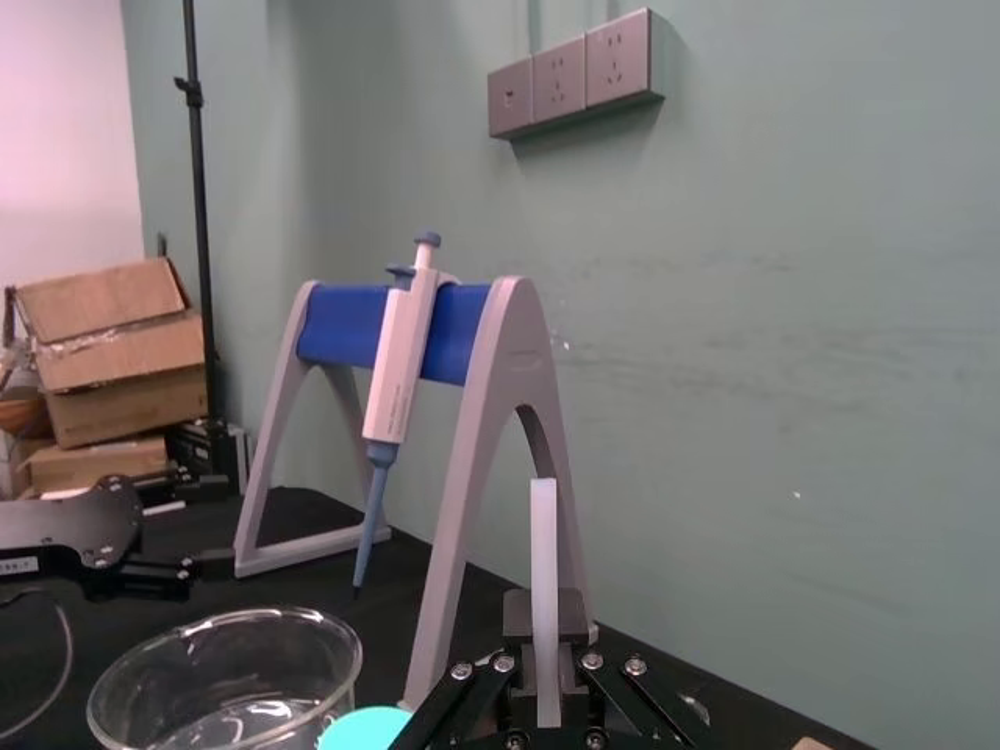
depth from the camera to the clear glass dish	10.8 in
